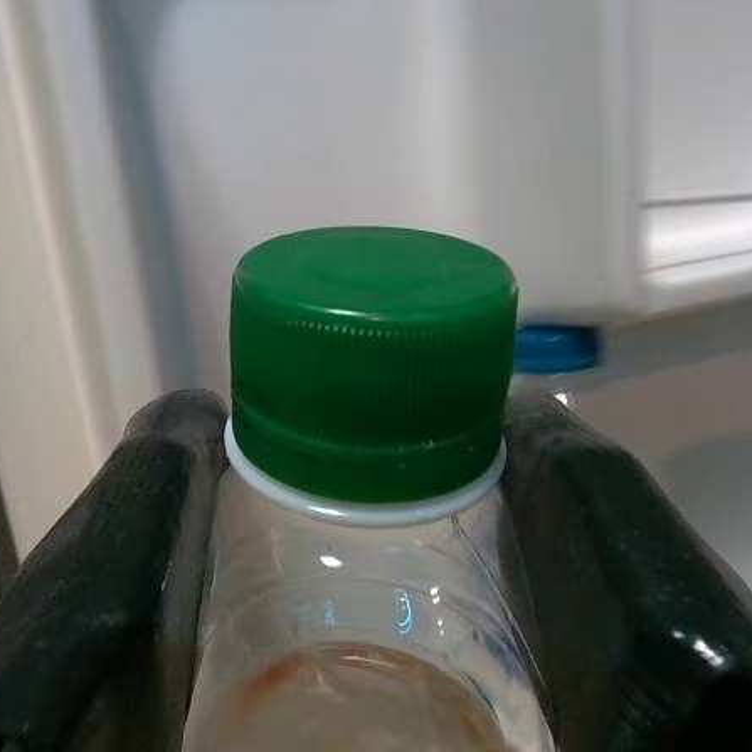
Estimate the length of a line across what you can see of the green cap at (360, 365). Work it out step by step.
True size ≈ 2.9 cm
Edges: (233, 365), (510, 365)
Apparent size = 510 - 233 = 277 px
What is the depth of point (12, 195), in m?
0.170
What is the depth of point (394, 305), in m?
0.064
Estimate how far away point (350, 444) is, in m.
0.066
